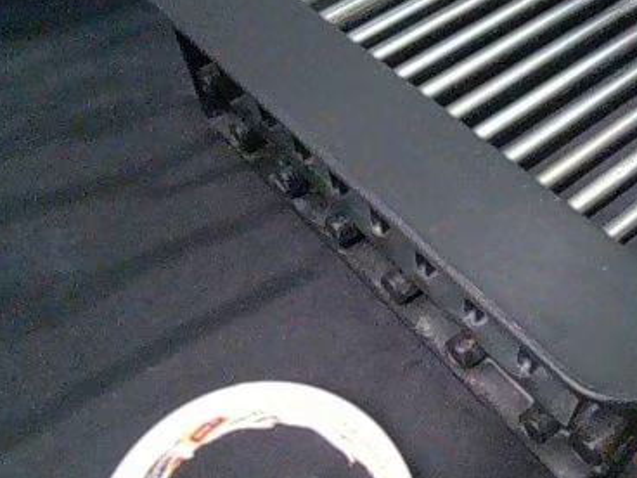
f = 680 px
Prompt: Does the camera see point (173, 203) from a shorter distance than point (520, 435)?
[A] Yes
[B] No
Response: B

Prompt: Does the camera see point (511, 392) from a shorter distance than point (205, 104)?
[A] No
[B] Yes
Response: B

Prompt: Does the camera see point (205, 134) from a shorter distance than point (115, 302)?
[A] Yes
[B] No
Response: B

Prompt: What depth does the camera see point (127, 205) at?
[A] 1.21 meters
[B] 2.49 meters
[C] 0.58 meters
[D] 0.28 meters
Response: D

Prompt: Find the real distance, not the image one, between point (520, 435) and point (205, 104).
[A] 0.34 meters
[B] 0.19 meters
Response: B

